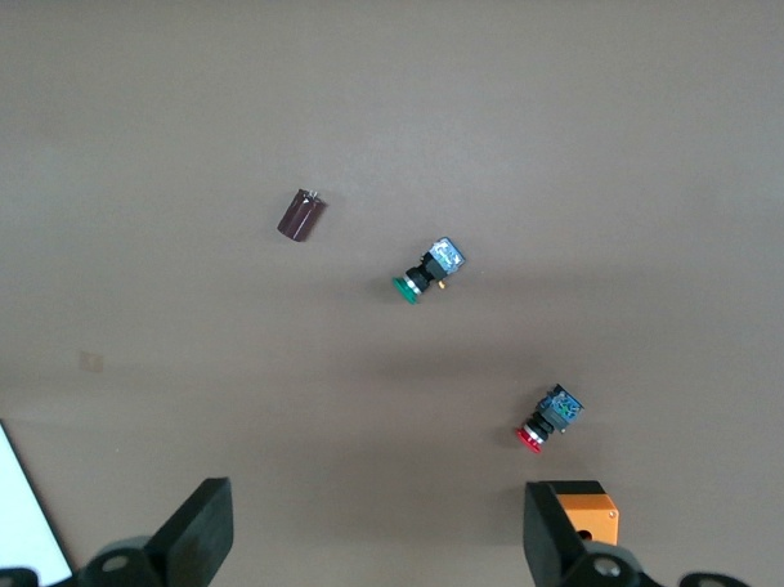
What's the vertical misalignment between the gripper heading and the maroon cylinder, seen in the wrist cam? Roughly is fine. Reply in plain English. Looking through the wrist camera, the vertical separation between the gripper's forward line and the maroon cylinder is 12 cm up.
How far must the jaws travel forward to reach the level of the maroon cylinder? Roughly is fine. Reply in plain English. Projected onto the approach axis, the distance from the fingertips to the maroon cylinder comes to 39 cm.
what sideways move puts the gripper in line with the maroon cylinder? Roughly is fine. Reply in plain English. The horizontal offset in the image from the tool tip to the maroon cylinder is 10 cm to the left.
